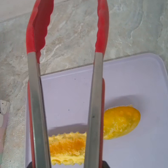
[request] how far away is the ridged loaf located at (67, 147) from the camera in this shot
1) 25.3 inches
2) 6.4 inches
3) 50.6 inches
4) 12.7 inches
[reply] 4
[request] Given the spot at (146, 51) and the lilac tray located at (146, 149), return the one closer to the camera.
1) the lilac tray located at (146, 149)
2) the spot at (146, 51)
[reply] 1
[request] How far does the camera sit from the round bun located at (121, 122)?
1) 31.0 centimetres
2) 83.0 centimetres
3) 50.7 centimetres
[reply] 1
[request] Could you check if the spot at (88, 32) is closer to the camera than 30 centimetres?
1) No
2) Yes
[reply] 1
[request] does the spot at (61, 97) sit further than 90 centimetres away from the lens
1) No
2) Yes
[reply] 1
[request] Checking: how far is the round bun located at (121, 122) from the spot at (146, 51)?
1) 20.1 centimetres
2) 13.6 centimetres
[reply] 1
